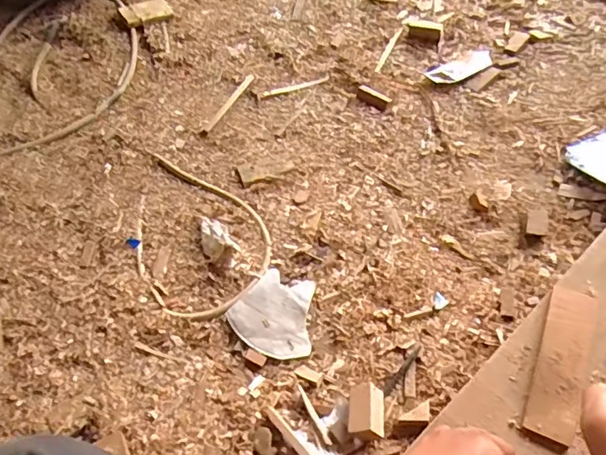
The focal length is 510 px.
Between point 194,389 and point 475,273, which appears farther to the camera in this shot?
point 475,273

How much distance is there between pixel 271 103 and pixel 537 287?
21.57 inches

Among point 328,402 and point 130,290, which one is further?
point 130,290

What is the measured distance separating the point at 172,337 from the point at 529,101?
730 mm

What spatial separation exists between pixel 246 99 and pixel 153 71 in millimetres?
209

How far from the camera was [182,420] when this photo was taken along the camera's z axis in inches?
24.61

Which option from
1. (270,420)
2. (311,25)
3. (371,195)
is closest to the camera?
(270,420)

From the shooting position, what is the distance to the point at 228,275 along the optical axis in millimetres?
727

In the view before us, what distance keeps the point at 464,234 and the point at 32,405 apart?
637 mm

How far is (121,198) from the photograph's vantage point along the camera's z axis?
2.685 feet

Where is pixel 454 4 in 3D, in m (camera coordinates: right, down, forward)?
(0.325, -0.476, 1.092)

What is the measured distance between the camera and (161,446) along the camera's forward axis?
606 millimetres

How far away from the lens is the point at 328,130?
35.38 inches

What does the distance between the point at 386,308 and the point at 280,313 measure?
14.5cm

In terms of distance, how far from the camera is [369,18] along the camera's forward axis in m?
1.07

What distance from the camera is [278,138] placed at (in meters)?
0.89

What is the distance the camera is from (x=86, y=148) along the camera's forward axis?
0.88m

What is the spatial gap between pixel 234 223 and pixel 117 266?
0.606 ft

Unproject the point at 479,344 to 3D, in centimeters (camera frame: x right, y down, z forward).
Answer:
(22.2, 14.7, 64.3)

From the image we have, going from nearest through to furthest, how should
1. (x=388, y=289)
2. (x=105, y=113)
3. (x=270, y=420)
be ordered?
(x=270, y=420) → (x=388, y=289) → (x=105, y=113)

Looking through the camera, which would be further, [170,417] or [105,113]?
[105,113]

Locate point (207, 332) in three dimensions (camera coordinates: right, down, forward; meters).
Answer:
(-0.128, 0.140, 0.686)

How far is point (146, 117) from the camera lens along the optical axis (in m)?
0.92
